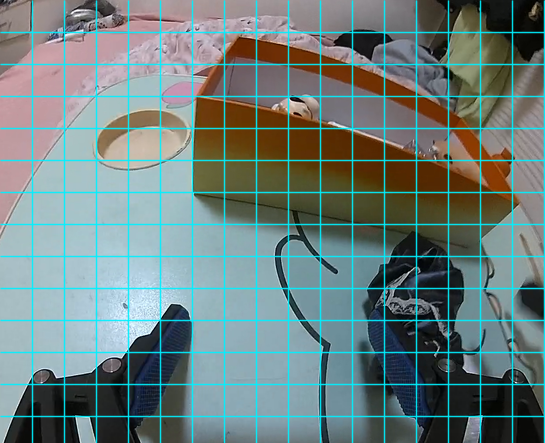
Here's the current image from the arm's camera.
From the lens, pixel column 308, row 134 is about 5.0in away.
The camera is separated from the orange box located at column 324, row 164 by 5.6in.
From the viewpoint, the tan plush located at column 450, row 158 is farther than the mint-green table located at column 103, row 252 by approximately 2.3in.
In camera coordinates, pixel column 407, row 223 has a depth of 7.1in.
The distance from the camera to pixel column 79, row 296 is 4.3in.
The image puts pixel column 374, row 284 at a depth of 5.3in.
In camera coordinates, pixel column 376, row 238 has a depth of 7.1in.
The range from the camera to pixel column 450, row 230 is 7.2in.
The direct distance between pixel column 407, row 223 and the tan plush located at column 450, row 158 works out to 2.9in.
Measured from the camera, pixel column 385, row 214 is 6.8in away.
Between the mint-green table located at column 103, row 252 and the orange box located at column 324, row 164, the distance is 5.2in.
